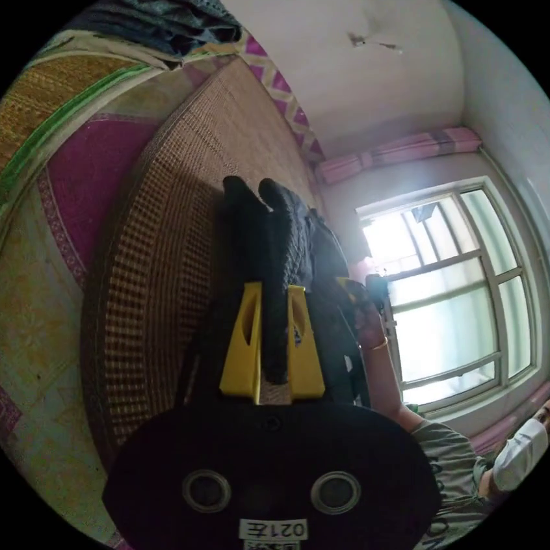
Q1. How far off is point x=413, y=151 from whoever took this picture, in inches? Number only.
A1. 49.6

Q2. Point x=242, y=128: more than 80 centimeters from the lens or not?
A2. no

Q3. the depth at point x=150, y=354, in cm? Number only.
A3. 10.1

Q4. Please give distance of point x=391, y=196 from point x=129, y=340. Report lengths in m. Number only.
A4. 1.985

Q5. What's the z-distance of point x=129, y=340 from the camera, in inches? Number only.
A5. 3.6

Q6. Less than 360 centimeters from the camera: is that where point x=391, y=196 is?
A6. yes

